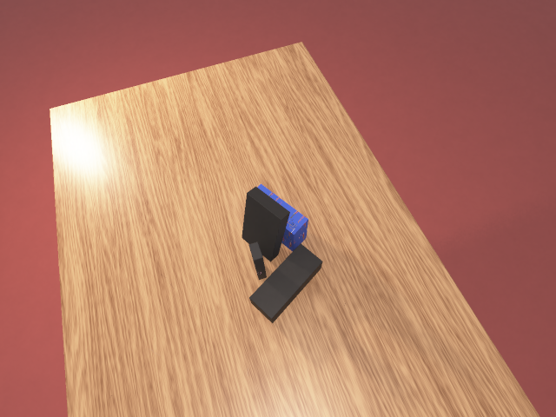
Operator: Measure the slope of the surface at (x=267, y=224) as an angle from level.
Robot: About 75°.
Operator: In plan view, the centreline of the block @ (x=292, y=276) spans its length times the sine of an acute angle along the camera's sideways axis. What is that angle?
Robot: About 45°.
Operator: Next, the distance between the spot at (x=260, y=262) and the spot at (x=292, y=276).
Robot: About 6 centimetres.
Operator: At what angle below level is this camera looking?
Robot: About 62°.
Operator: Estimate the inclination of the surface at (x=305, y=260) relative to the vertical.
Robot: About 90°.
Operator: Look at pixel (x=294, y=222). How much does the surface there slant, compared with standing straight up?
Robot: About 90°.
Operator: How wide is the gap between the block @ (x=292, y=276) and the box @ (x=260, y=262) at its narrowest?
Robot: About 1 centimetre.
